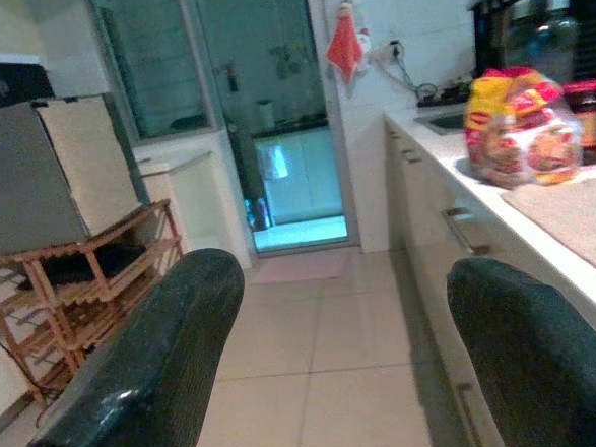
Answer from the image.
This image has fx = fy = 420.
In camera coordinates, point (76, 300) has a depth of 120.3 cm.
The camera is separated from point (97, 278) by 118.9 cm.
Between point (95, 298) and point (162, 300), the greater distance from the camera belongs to point (95, 298).
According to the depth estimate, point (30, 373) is 130.9 cm from the camera.
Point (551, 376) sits 6.2 cm from the camera.
